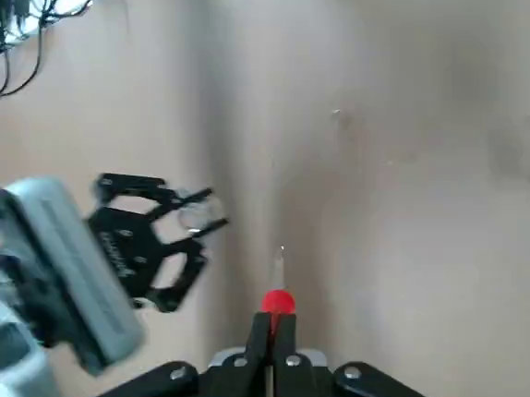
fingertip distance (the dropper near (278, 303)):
12 millimetres
